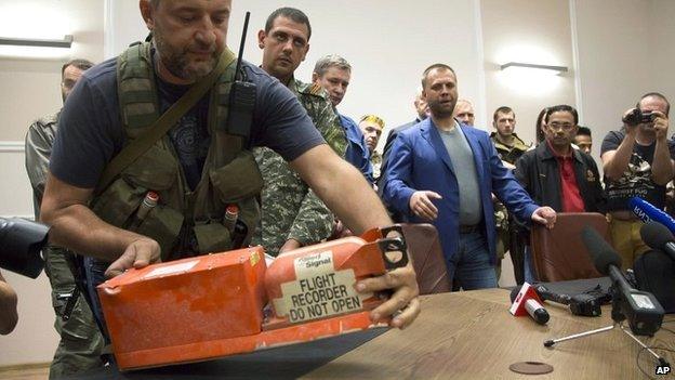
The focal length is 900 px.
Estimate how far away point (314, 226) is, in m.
2.758
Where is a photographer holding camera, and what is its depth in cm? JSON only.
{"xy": [637, 170], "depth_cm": 411.4}
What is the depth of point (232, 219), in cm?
201.0
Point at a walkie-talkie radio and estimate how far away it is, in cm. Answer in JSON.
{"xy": [241, 96], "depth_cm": 195.5}
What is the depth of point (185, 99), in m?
1.966
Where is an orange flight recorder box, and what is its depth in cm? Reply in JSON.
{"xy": [245, 299], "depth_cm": 151.7}
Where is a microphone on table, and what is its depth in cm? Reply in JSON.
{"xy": [623, 291], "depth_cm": 166.8}
